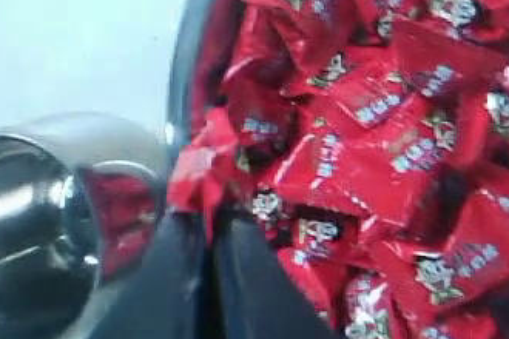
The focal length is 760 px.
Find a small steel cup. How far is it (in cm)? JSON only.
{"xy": [42, 210], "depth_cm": 29.1}
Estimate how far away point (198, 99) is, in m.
0.26
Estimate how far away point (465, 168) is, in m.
0.23
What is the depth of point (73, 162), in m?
0.23
